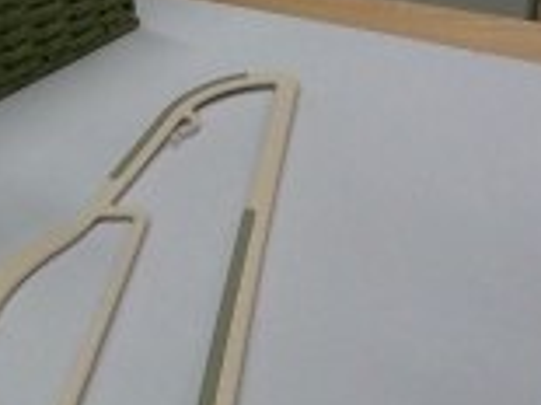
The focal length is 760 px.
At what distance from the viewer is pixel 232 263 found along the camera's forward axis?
0.322 m

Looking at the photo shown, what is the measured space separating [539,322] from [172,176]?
0.603 ft

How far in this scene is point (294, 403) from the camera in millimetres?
260

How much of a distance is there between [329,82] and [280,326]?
20.1 centimetres

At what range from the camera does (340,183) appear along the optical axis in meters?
0.369

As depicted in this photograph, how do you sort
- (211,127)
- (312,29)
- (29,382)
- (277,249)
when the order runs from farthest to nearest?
(312,29) > (211,127) > (277,249) > (29,382)

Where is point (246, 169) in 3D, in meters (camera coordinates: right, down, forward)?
(-0.013, -0.016, 0.385)

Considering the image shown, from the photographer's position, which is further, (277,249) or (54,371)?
(277,249)

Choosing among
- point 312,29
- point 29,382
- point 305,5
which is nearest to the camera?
point 29,382

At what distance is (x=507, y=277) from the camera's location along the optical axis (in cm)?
30.7

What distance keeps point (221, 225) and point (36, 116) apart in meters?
0.170

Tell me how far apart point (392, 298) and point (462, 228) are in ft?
0.175

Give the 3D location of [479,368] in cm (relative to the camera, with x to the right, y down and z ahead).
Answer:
(7.1, 5.7, 26.9)

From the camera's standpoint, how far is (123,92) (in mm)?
467

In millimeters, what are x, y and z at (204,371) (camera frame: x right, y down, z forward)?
(-24, 62, 274)

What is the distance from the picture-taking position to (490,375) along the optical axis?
0.877 feet

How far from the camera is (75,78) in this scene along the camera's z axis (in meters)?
0.489

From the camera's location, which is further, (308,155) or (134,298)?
(308,155)

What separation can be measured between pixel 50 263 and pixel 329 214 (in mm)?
127

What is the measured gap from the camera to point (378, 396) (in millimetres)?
261

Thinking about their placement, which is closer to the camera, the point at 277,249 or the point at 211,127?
the point at 277,249

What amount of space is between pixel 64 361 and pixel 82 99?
0.735 ft

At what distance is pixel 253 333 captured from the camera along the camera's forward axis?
288 millimetres
